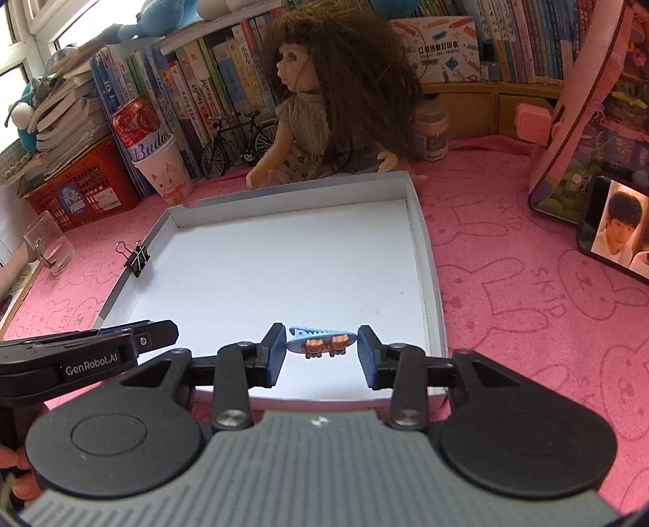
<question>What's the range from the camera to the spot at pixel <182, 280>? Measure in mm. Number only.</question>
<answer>296</answer>
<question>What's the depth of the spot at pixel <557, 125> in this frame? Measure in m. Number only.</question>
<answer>0.208</answer>
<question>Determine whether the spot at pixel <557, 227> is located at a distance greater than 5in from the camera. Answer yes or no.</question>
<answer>yes</answer>
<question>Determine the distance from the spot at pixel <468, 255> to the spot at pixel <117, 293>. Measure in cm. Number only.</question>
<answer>34.7</answer>
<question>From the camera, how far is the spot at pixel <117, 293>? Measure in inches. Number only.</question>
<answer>10.5</answer>
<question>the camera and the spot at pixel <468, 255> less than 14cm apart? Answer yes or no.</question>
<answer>no</answer>
